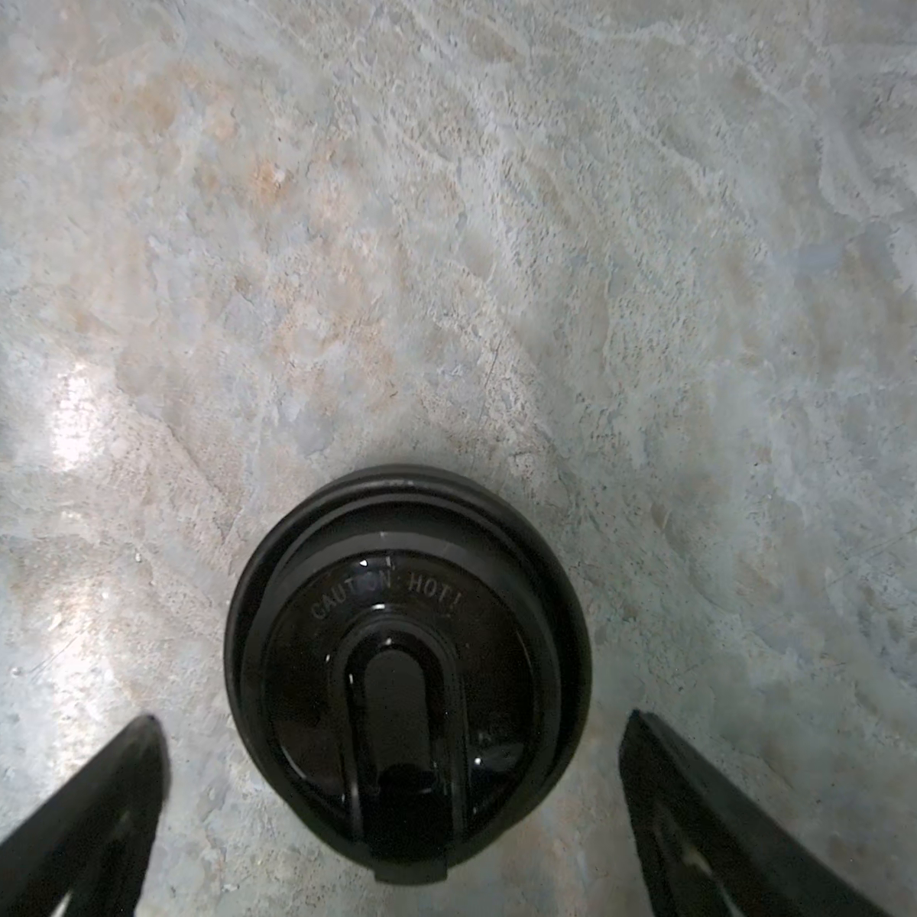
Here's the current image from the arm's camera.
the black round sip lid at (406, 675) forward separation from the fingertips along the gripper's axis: 2.2 cm.
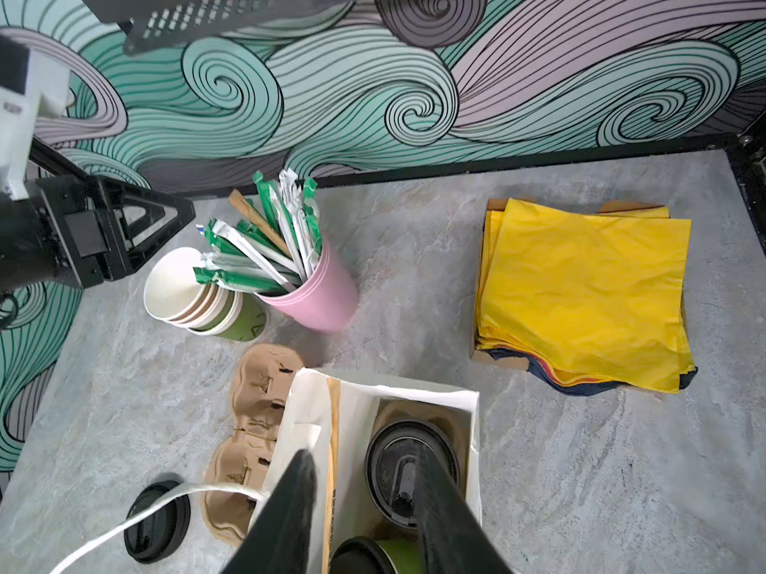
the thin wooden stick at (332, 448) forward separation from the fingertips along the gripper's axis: 12.2 cm.
